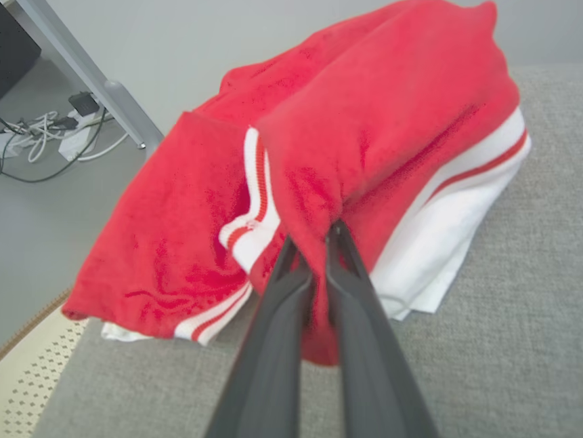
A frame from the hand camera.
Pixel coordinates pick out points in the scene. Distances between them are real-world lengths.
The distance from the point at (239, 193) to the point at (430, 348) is 10.9 centimeters.
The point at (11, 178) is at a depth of 117.9 centimeters.
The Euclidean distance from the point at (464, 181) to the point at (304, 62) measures 12.7 centimeters.
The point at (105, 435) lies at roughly 15.2 centimeters from the camera.
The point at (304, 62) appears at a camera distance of 19.9 centimeters.
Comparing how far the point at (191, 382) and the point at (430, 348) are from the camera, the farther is the point at (191, 382).
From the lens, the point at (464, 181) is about 12.3 centimeters away.
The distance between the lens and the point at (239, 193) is 16.8 centimeters.
